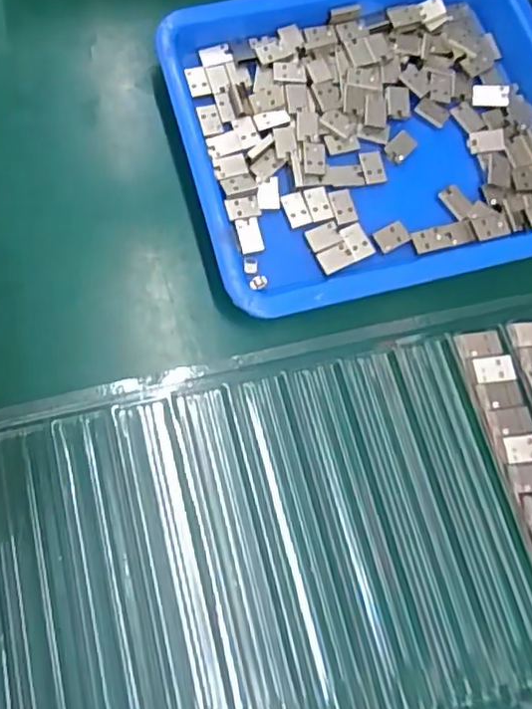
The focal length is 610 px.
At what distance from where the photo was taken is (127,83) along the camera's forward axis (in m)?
0.308

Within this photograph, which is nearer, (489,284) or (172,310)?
(172,310)

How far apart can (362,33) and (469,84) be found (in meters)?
0.066

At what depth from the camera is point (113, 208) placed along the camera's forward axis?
0.308 m

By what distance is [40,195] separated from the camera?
0.300 meters

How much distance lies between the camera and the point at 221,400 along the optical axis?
30.3 cm

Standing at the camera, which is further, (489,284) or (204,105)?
(489,284)

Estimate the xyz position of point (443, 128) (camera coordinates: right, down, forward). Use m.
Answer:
(0.097, -0.129, 0.343)

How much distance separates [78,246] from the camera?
30.3 centimetres

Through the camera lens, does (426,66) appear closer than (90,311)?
No

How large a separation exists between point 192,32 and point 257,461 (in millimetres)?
224

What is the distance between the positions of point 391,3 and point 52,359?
0.907ft

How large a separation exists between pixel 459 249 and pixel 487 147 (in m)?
0.069

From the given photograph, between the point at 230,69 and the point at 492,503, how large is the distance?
0.812ft

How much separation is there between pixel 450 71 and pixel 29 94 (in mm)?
239

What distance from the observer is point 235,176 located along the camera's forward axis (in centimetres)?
31.2

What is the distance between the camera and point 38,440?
278 millimetres

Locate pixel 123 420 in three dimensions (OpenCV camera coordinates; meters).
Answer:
(-0.068, 0.027, 0.291)

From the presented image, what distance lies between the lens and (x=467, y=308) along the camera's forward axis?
1.116ft

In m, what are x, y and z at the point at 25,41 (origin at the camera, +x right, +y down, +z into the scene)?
(-0.135, -0.179, 0.299)

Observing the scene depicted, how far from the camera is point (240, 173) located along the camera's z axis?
314 millimetres
